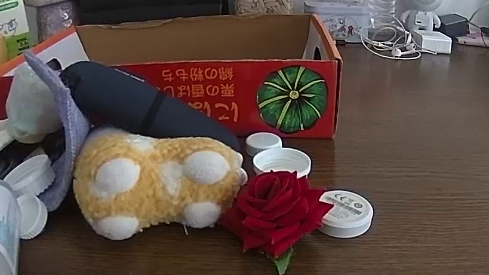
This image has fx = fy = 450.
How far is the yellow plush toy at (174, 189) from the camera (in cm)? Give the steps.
True span ≈ 9.6 cm
Edge pixels: (73, 180), (235, 196)
Span in pixels = sqrt((235 - 73)^2 + (196 - 180)^2) = 163 px
Depth = focal length * true span / span in pixels = 450 * 9.6 / 163 = 26.5 cm
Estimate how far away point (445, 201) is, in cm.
28.2
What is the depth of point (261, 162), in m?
0.32
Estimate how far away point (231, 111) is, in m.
0.37
